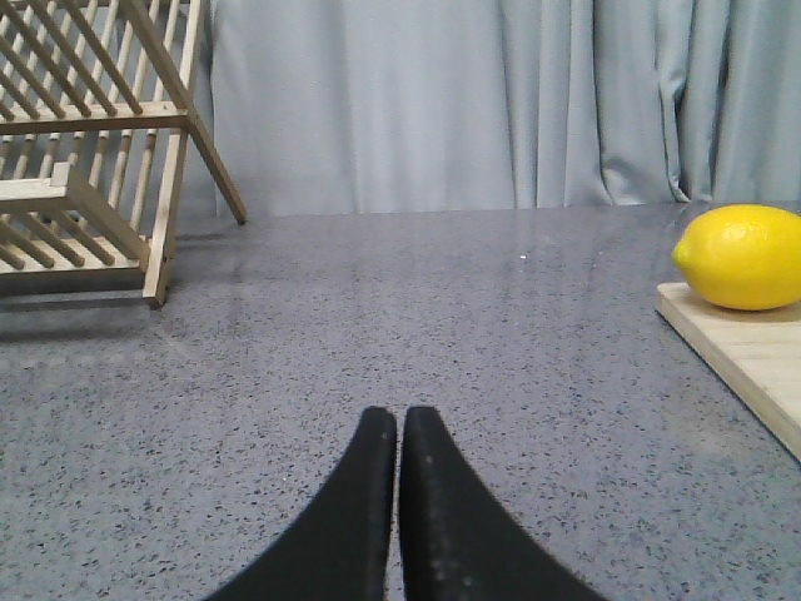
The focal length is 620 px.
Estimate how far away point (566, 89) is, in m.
0.71
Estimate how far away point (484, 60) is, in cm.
71.4
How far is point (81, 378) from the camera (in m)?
0.38
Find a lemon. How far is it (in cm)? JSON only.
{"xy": [739, 253], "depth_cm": 35.6}
